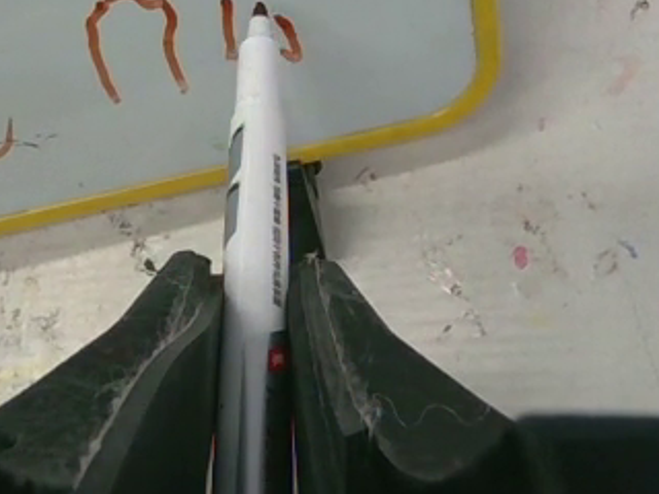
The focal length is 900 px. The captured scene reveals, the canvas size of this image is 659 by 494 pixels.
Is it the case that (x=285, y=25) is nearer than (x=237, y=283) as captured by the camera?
No

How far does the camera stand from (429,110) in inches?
8.22

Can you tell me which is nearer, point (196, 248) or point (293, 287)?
point (293, 287)

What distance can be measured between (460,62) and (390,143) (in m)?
0.030

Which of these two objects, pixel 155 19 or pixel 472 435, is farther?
pixel 155 19

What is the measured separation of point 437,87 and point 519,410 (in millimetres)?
84

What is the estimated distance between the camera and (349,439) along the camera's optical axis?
0.074 meters

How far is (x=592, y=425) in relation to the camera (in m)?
0.035

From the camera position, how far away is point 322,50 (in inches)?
7.59

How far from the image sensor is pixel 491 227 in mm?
232

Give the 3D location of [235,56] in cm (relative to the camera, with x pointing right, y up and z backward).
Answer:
(-2.1, 4.2, -19.3)

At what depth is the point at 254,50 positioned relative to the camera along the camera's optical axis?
0.537 feet

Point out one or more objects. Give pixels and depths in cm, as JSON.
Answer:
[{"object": "marker", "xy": [254, 165], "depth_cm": 14.4}]

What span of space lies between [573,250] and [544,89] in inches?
1.71

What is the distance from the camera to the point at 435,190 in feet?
0.776

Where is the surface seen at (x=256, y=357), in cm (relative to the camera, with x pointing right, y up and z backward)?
(-1.0, -1.4, -12.0)

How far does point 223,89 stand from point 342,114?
2.8 centimetres

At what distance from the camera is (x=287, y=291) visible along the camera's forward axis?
5.12 inches
